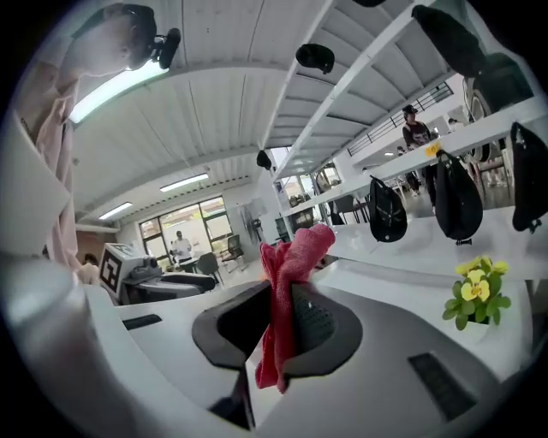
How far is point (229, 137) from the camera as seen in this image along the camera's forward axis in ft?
7.41

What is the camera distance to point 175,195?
355.9cm

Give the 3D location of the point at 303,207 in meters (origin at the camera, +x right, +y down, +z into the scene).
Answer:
(0.186, -0.083, 1.033)

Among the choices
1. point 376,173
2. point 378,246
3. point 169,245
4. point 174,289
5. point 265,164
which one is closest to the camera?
point 174,289

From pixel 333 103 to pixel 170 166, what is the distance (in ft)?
10.57

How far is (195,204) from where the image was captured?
3.88m

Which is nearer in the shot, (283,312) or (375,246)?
(283,312)

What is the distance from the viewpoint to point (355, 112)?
60.8 cm

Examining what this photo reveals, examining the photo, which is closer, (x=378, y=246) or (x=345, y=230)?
(x=378, y=246)

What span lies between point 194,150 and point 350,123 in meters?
2.77

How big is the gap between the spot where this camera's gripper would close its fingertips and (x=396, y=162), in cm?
53.8

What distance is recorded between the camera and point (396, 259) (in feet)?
1.44

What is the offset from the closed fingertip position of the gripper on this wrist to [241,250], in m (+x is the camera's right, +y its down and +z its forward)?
(-1.096, 0.857, 3.346)

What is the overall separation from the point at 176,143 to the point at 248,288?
287.4 cm

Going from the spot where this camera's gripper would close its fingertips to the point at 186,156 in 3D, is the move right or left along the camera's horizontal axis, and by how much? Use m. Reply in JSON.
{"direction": "left", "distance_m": 1.979}

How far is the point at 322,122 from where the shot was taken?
64.3 cm

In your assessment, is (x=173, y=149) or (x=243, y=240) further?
(x=243, y=240)

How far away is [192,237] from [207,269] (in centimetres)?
219.5

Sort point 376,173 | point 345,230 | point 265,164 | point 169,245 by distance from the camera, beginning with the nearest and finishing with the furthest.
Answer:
point 376,173
point 345,230
point 265,164
point 169,245

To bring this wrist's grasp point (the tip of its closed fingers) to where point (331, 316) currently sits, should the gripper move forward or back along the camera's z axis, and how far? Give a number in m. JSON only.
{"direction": "back", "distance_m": 0.052}

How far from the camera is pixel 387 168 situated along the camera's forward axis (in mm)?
379

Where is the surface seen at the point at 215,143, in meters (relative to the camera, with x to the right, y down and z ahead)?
(-1.337, -1.528, 2.265)

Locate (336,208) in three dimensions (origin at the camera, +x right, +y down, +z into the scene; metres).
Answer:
(1.109, -0.188, 2.461)

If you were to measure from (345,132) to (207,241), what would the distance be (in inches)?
176.26

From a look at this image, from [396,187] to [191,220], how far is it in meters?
6.90

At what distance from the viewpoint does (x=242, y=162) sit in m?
3.44

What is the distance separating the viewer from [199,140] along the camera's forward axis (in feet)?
6.59
